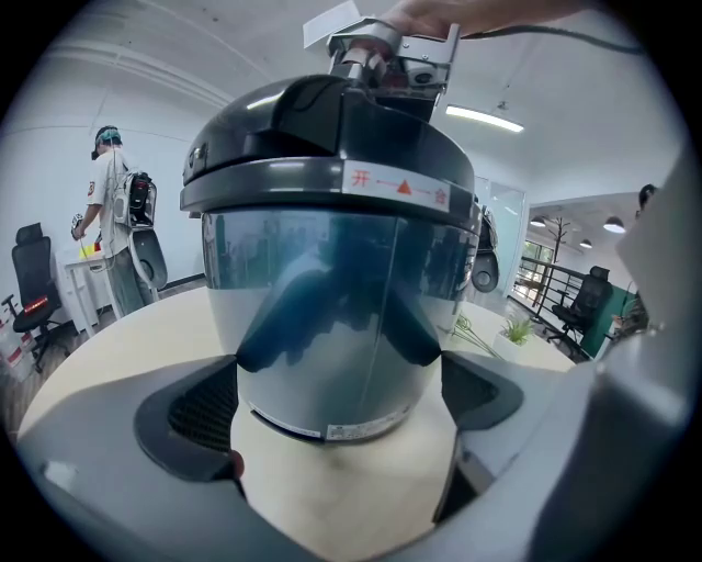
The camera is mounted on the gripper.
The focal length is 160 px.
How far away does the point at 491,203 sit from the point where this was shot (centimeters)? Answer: 269.2 cm
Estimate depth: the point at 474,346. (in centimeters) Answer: 26.4 cm
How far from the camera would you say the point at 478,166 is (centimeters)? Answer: 256.2 cm
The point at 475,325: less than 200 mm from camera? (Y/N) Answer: N
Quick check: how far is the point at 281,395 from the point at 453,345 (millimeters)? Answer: 306 mm
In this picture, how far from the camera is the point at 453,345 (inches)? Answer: 10.7 in
